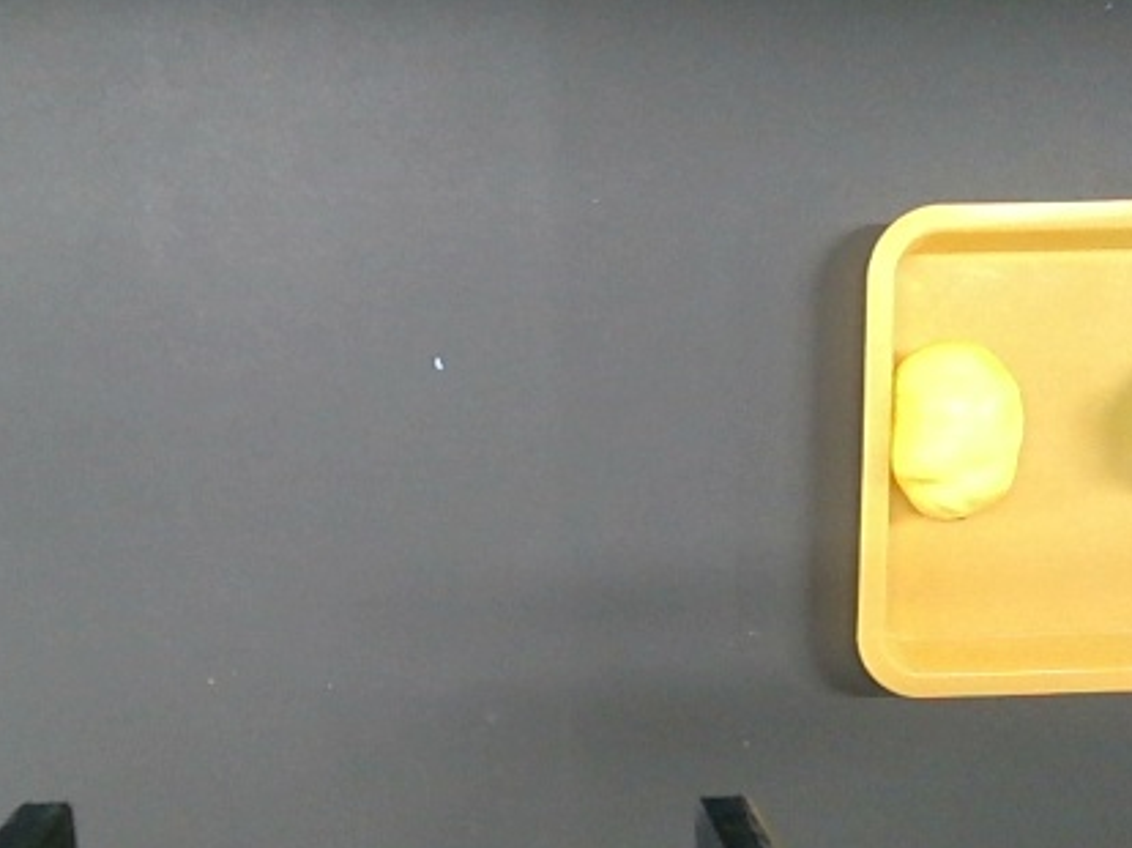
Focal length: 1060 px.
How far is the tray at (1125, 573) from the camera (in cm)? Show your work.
Real span ≈ 25.9 cm
Edge pixels: (1090, 203), (1090, 690)
Span in the image = 690 - 203 = 487 px
Distance from the camera = focal length × real span / span in the image = 1060 × 25.9 / 487 = 56.4 cm
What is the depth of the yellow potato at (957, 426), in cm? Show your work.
Real span ≈ 9.0 cm
Edge pixels: (957, 343), (957, 518)
Span in the image = 518 - 343 = 175 px
Distance from the camera = focal length × real span / span in the image = 1060 × 9.0 / 175 = 54.5 cm
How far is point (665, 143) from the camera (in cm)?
55.8
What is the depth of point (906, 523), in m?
0.583
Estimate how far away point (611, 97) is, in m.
0.555
